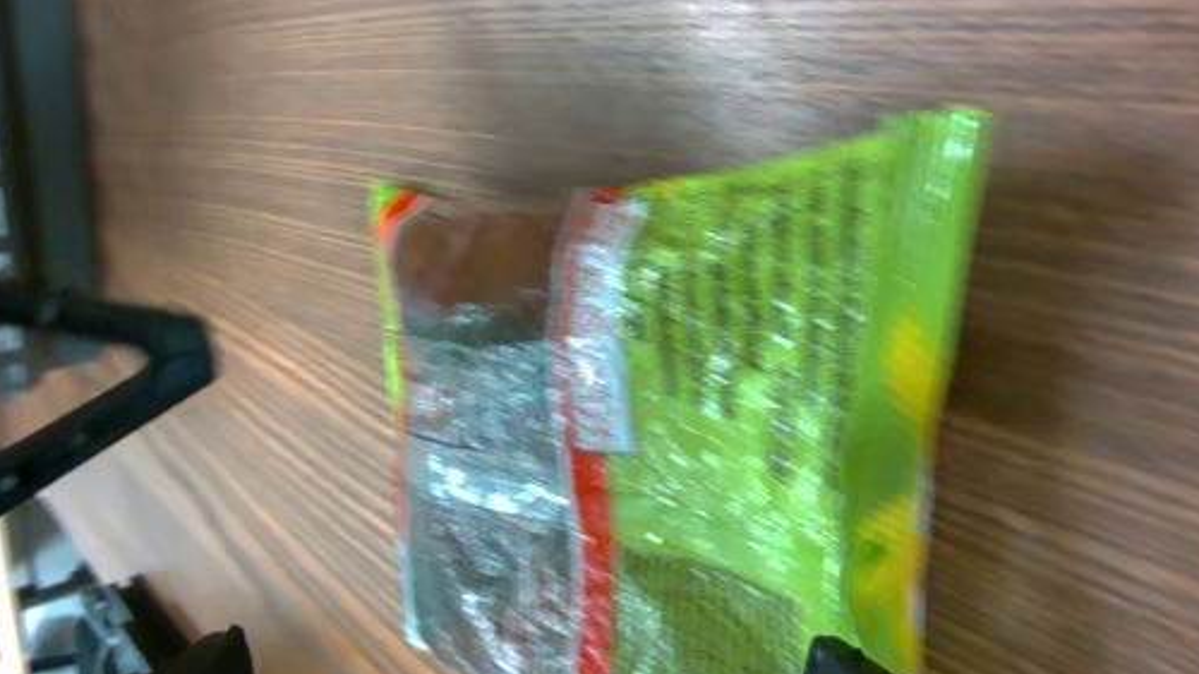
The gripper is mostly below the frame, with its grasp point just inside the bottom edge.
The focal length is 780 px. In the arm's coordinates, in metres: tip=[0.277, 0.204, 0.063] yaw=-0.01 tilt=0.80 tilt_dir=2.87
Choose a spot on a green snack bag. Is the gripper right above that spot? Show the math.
Green snack bag: pixel (742, 344)
Going straight down, the gripper lands at: (749, 540)
Offset right in the picture ≈ -0.001 m
Offset up in the picture ≈ 0.034 m
Picture right, in the arm's axes = (cos(yaw), sin(yaw)) = (cos(-0.01), sin(-0.01)) = (1.000, -0.010)
Picture up, in the arm's axes = (-sin(yaw), cos(yaw)) = (0.010, 1.000)
Move = offset right · picture right + offset up · picture up = -0.001 · (1.000, -0.010) + 0.034 · (0.010, 1.000) = (-0.001, 0.034) m
Goal = tip + move = (0.277, 0.204) + (-0.001, 0.034) = (0.276, 0.238) m
Distance to move = √((-0.001)² + 0.034²) = 0.034 m
Lined up (within 0.02 m)? 0.034 ≥ 0.02, so no
